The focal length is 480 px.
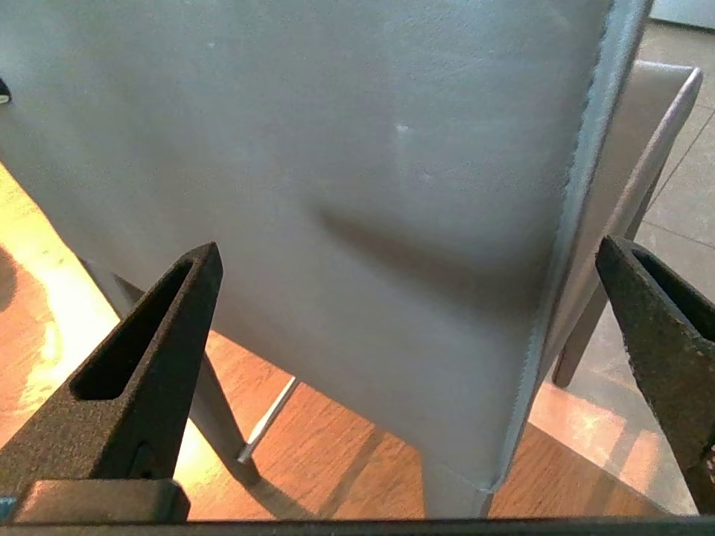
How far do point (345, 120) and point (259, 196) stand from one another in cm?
6.1

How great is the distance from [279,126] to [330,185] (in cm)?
2.3

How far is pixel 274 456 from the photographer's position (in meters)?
0.778

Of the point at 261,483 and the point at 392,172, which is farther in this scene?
the point at 261,483

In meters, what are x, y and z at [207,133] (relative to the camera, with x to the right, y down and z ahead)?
(-0.053, -0.048, 0.174)

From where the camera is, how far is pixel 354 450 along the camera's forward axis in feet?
2.520

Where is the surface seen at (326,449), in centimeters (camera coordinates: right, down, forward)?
(-4.9, 29.2, 77.5)

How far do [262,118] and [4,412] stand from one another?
3.420 feet

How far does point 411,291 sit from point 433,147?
0.191 ft

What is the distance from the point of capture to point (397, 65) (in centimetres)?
11.0

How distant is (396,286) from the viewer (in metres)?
0.166

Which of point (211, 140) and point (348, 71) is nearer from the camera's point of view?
point (348, 71)

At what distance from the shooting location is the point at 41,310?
3.565ft

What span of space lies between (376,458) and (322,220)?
26.40 inches

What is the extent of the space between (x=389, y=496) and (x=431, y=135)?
0.710 meters

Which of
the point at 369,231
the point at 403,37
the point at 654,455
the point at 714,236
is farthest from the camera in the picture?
the point at 714,236

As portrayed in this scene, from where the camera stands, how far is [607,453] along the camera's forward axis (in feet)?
2.397

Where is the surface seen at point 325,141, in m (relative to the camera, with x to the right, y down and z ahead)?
(-0.009, -0.037, 0.141)

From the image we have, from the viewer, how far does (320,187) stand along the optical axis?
0.510 ft

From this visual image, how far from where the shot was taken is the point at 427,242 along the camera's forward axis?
0.143 m

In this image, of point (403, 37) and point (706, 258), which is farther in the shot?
point (706, 258)

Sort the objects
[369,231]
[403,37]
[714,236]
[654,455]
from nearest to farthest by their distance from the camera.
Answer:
[403,37] → [369,231] → [654,455] → [714,236]

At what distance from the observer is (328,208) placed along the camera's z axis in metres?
0.160
